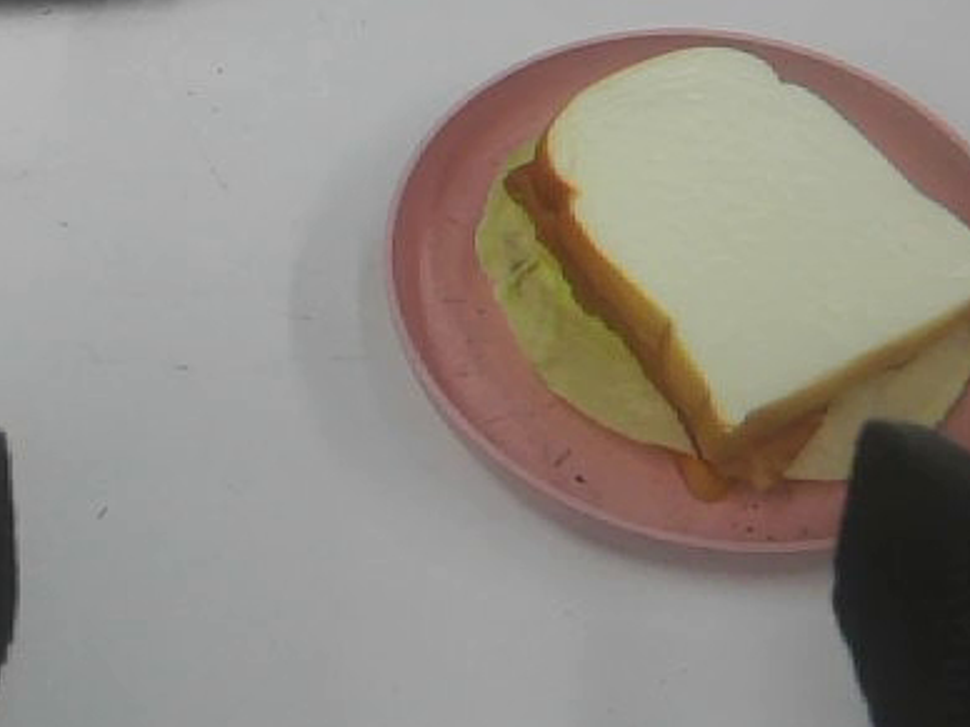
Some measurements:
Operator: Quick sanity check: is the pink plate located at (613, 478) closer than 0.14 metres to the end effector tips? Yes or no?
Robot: no
